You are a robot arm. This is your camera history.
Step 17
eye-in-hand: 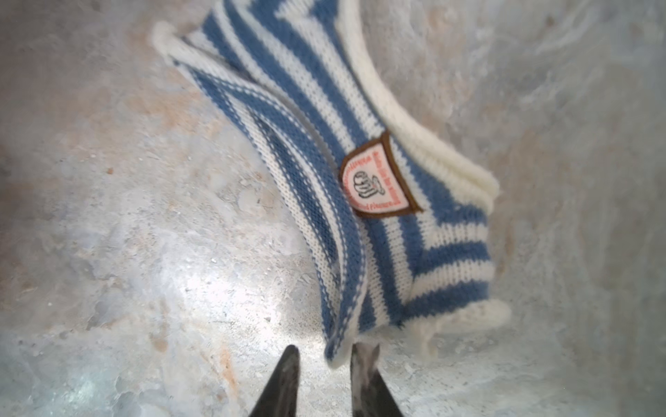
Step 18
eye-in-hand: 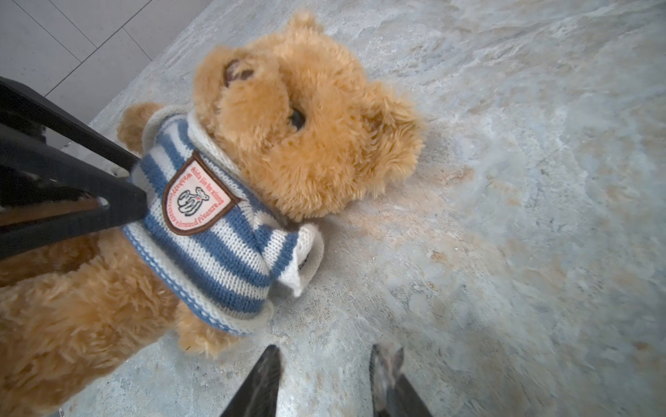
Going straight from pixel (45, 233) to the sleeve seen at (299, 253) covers 11cm.
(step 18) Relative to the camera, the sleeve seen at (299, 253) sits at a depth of 12cm.
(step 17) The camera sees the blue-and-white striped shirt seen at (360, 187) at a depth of 11cm.
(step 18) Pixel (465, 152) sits 18cm from the camera.
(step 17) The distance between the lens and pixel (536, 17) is 12cm.
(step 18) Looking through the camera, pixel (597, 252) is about 13cm away.
